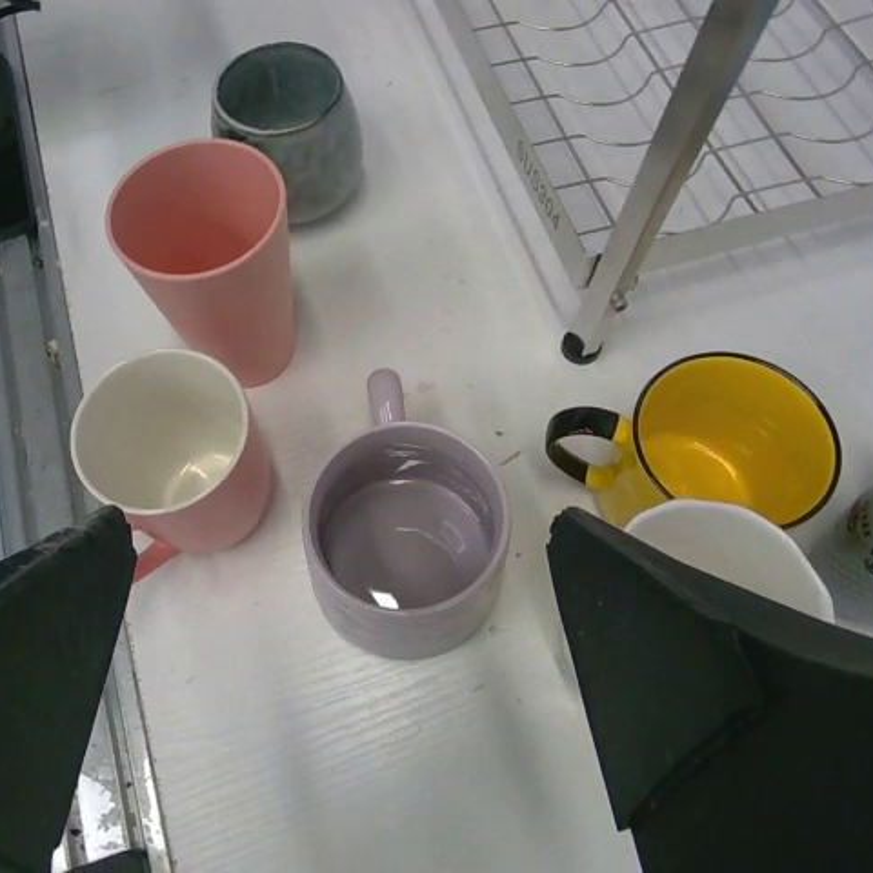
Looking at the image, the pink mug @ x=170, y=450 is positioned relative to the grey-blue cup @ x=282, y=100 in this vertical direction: down.
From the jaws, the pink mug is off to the left as seen in the photo.
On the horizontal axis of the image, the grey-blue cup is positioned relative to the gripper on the left.
